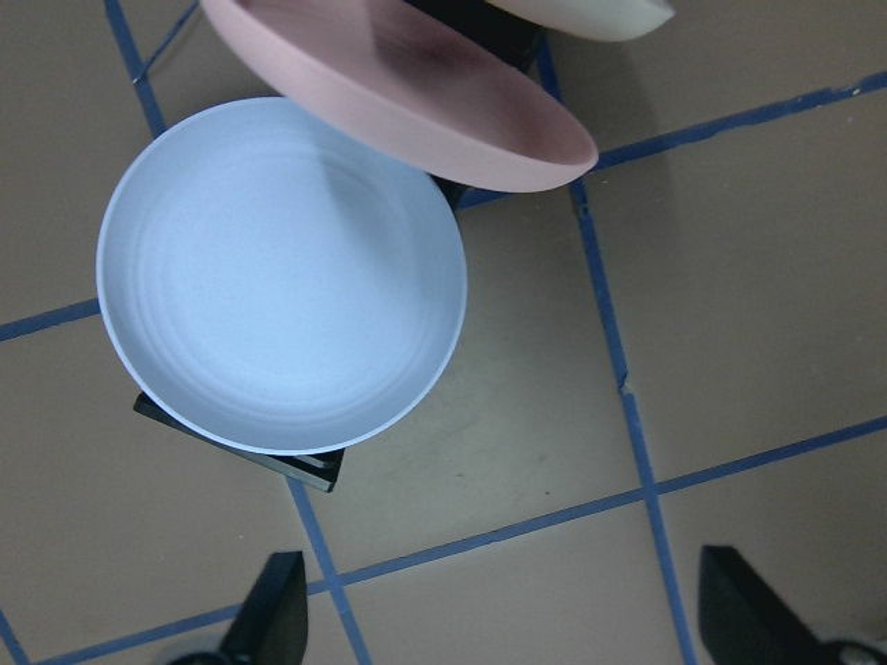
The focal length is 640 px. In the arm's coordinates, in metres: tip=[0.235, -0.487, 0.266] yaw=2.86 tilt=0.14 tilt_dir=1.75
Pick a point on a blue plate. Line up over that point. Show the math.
Blue plate: pixel (277, 276)
Going straight down, the gripper lands at: (445, 346)
Error right in the picture: about -0.102 m
Error up in the picture: about 0.038 m
Picture right, in the arm's axes = (cos(yaw), sin(yaw)) = (cos(2.86), sin(2.86)) = (-0.961, 0.278)
Picture up, in the arm's axes = (-sin(yaw), cos(yaw)) = (-0.278, -0.961)
Move = error right * picture right + error up * picture up = -0.102 * (-0.961, 0.278) + 0.038 * (-0.278, -0.961) = (0.087, -0.065) m
Goal = tip + move = (0.235, -0.487) + (0.087, -0.065) = (0.322, -0.552) m
Length of the move = sqrt(0.087^2 + (-0.065)^2) = 0.109 m
Lined up to begin with (within 0.02 m)? 0.109 >= 0.02, so no
